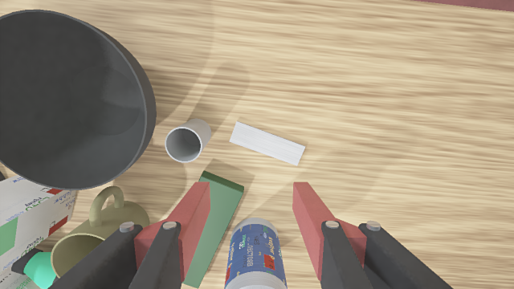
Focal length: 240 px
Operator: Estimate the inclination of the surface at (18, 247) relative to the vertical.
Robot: 0°
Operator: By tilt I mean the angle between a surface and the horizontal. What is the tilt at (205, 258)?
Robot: 0°
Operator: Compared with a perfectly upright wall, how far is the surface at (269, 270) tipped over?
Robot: 0°
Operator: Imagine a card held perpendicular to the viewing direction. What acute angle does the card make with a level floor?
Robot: 15°
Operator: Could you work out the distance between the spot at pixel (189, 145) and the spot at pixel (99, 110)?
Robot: 11 centimetres
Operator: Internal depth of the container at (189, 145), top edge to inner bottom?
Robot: 6 centimetres
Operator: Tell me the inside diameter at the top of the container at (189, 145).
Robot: 3 centimetres
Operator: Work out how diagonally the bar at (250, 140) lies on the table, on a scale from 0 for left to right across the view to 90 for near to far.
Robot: 21°
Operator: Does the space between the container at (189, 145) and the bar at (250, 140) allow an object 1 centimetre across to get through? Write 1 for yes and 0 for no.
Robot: 1
